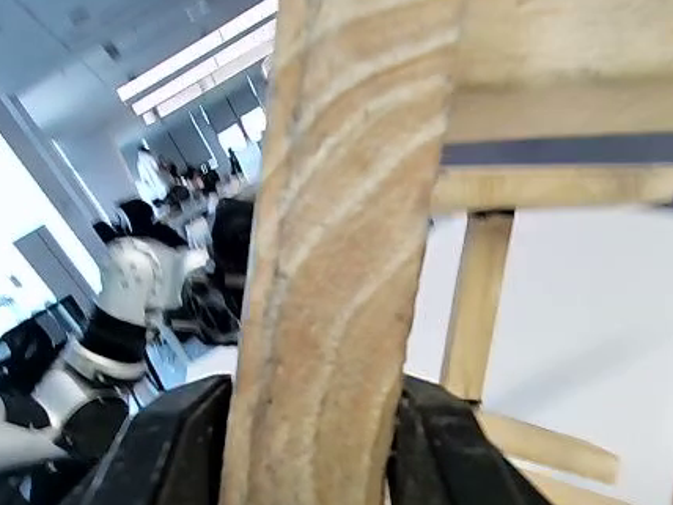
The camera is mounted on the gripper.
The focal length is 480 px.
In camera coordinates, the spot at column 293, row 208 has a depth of 76 mm.
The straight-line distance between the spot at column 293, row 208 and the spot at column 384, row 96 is 23 mm.
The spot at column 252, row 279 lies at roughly 77 mm from the camera.
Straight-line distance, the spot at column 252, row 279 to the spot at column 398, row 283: 23 mm.
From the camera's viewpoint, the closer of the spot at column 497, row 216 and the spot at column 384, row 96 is the spot at column 384, row 96.
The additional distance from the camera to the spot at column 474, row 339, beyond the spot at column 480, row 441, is 132 mm.
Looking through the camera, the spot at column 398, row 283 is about 76 mm away.
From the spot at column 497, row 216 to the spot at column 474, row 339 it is 50 mm.
